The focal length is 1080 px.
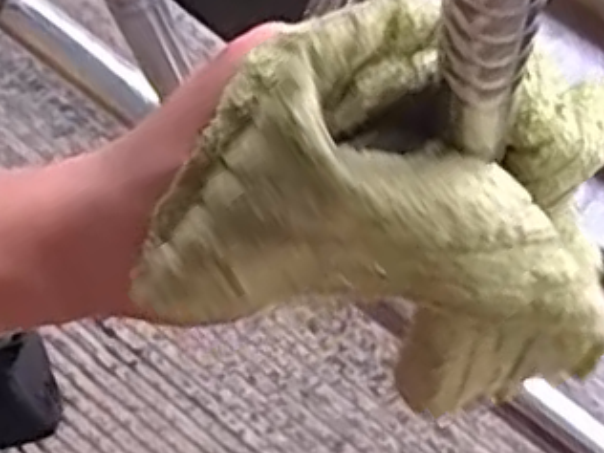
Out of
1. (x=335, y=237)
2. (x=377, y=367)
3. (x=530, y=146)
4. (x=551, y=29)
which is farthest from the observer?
(x=551, y=29)

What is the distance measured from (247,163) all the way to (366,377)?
0.438 m

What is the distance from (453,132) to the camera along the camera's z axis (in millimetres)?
241

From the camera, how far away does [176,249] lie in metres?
0.243

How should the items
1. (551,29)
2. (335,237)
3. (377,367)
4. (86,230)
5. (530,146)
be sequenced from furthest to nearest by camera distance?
(551,29) > (377,367) > (86,230) > (530,146) > (335,237)

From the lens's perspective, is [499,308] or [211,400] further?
[211,400]

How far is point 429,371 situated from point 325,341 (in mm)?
374

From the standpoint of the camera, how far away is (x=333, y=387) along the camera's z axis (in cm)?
65.5

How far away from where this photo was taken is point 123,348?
0.677 metres

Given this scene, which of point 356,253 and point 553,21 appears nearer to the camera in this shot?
point 356,253

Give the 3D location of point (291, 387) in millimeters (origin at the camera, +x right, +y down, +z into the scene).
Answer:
(-6, 98, 658)

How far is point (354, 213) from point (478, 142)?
3.7cm

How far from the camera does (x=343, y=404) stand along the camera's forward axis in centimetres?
65.3

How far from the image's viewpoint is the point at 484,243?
0.241 meters

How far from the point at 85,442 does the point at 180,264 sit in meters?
0.453

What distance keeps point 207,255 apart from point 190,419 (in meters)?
0.440

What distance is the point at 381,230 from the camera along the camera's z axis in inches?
9.06

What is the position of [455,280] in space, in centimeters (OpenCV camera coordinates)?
(3.5, 1.2, 24.6)

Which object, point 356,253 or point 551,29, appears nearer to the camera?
point 356,253

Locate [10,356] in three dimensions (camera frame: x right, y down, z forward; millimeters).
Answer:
(-92, 41, 350)

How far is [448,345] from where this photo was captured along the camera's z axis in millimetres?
279

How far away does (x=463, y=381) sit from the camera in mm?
302

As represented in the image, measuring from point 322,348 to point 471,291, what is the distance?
0.418 m
